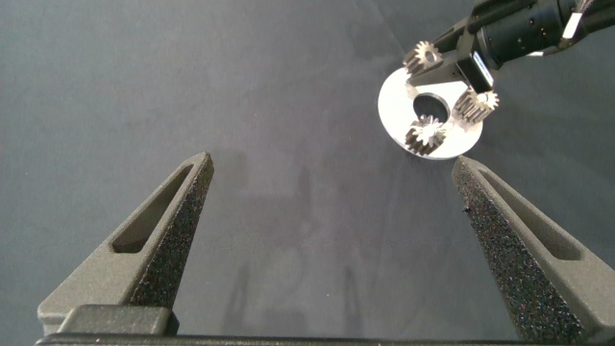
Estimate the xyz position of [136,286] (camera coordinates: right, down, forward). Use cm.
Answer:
(-3.8, 2.5, 6.9)

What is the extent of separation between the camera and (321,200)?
347mm

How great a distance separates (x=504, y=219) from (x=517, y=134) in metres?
0.397

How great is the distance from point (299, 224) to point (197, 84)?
0.213 meters

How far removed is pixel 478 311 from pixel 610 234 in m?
0.207

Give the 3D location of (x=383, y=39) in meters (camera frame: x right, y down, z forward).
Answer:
(0.110, -0.191, 0.446)

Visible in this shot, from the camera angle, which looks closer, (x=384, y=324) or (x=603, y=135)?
(x=384, y=324)

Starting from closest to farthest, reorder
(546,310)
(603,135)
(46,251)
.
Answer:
(546,310), (46,251), (603,135)

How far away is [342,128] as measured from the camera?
384 millimetres

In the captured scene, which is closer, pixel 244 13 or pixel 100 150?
pixel 100 150

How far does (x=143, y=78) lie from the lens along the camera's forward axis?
0.377 m

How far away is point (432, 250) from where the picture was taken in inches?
13.38

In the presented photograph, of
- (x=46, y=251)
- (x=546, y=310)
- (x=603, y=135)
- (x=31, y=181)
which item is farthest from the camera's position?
(x=603, y=135)

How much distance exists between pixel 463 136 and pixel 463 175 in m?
0.299

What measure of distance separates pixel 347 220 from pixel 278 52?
241mm

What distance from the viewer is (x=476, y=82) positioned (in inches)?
11.99

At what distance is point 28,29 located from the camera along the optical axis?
38.6cm

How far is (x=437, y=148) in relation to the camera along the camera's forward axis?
364 millimetres

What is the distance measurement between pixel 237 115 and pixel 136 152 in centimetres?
11.8

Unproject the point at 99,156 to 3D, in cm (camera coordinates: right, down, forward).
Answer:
(-22.5, -1.8, 33.5)

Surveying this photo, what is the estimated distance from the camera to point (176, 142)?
1.152 feet

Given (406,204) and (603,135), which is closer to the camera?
(406,204)

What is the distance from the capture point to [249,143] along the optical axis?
361mm
